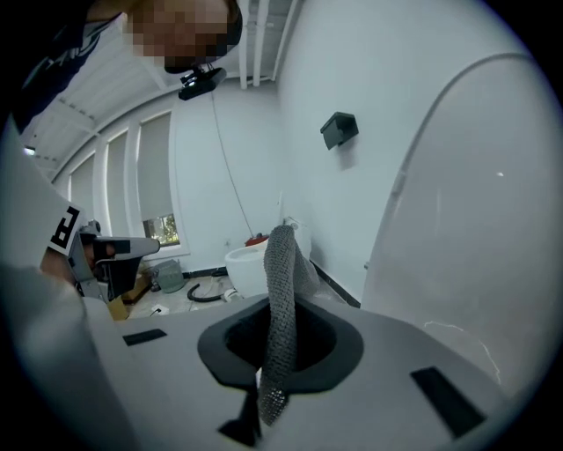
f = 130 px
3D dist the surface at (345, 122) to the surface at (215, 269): 6.5 ft
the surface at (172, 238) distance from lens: 5.7 ft
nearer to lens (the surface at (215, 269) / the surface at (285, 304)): the surface at (285, 304)
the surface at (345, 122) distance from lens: 1.7 ft
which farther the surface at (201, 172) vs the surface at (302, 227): the surface at (201, 172)
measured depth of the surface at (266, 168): 5.5 ft
